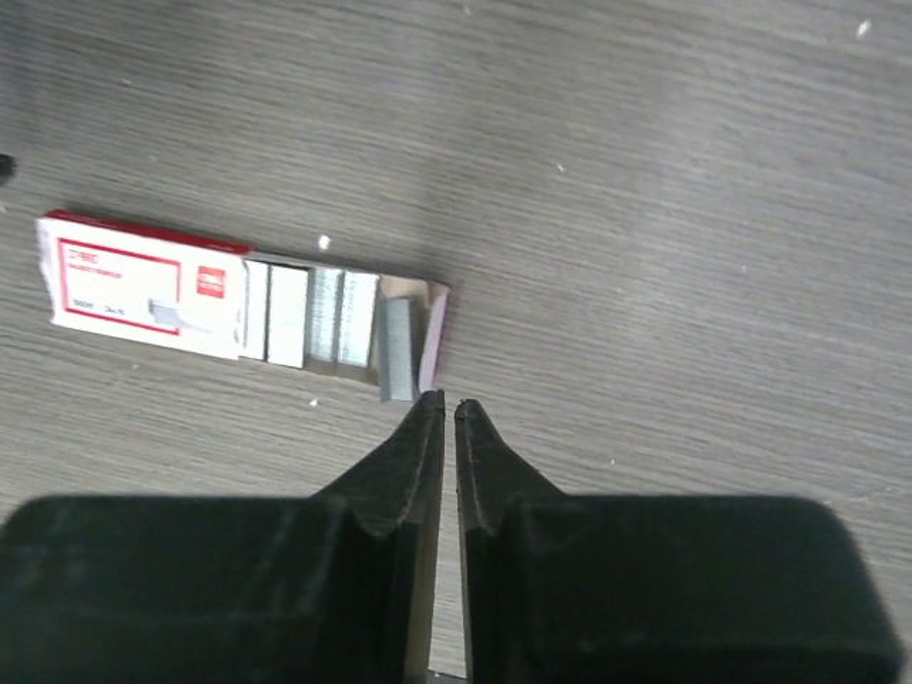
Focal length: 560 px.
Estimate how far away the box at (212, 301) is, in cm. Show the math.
Physical size ≈ 13.7 cm
Edges: (40, 266), (439, 347)
Apparent size = √((439 − 40)² + (347 − 266)²) = 407 px
Distance from the camera = focal length × physical size ÷ apparent size = 560 × 13.7 ÷ 407 = 18.9 cm
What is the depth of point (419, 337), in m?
0.19
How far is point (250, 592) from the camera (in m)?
0.03
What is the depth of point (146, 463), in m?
0.23
